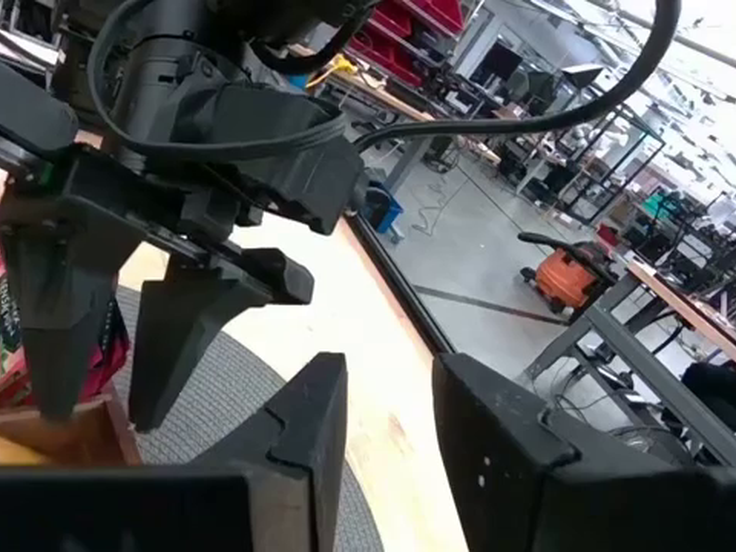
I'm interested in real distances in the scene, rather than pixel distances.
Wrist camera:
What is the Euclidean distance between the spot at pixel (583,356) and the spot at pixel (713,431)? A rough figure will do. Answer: Looks like 67 cm.
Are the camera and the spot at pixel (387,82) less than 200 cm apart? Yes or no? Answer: No.
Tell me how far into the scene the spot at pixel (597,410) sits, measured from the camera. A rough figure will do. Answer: Somewhere near 266 cm.
